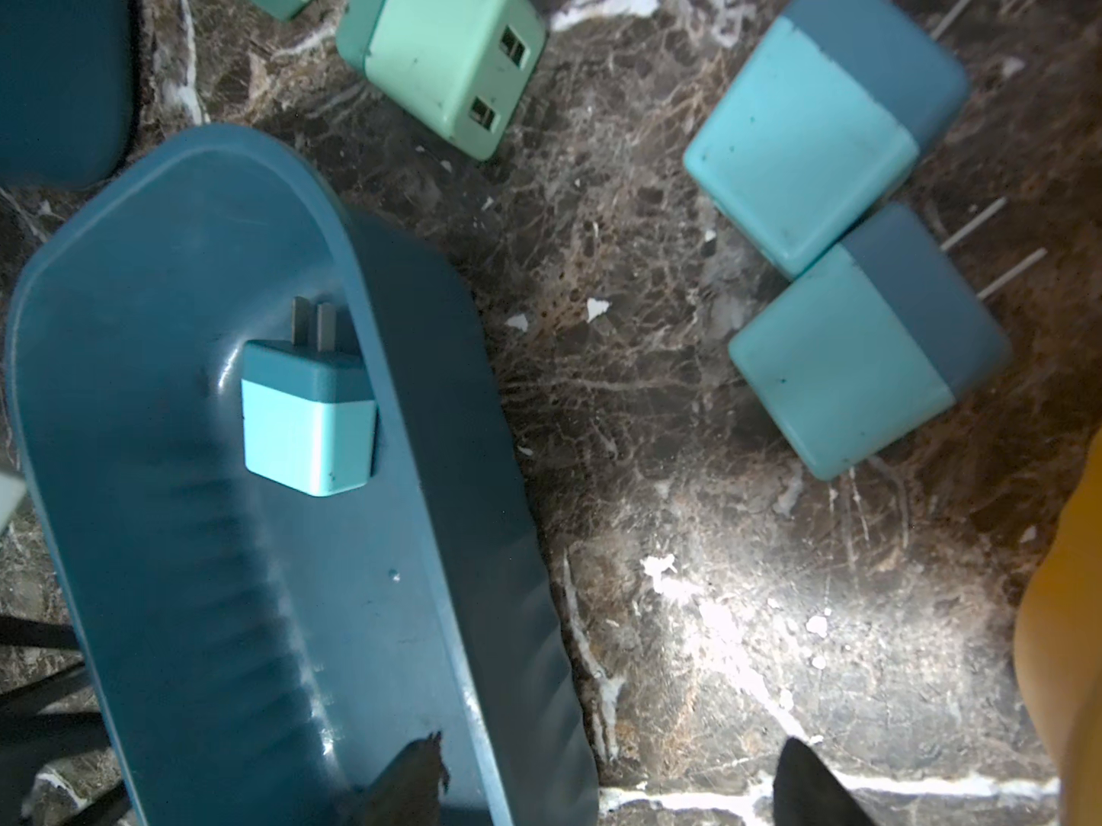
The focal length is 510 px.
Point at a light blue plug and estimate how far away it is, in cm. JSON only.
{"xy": [306, 387], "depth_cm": 16.7}
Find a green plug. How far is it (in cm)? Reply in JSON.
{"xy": [449, 53], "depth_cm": 13.9}
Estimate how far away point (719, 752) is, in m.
0.169
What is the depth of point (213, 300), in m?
0.186
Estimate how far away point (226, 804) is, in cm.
19.8
